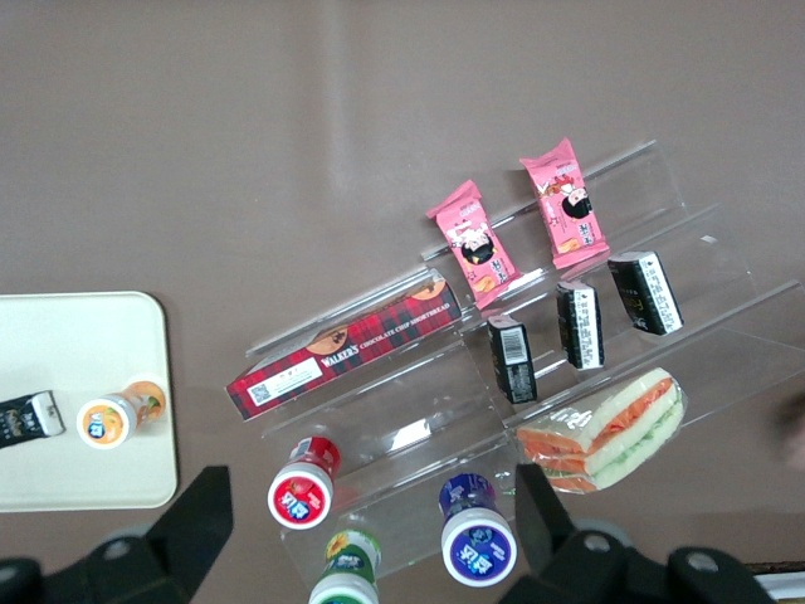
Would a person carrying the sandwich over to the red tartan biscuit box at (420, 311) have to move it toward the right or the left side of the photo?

Left.

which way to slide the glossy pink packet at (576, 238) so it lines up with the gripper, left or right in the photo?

Left.

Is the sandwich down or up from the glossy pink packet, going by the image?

Down.

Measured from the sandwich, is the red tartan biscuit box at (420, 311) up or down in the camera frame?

Up.

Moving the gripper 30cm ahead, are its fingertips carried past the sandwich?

Yes.

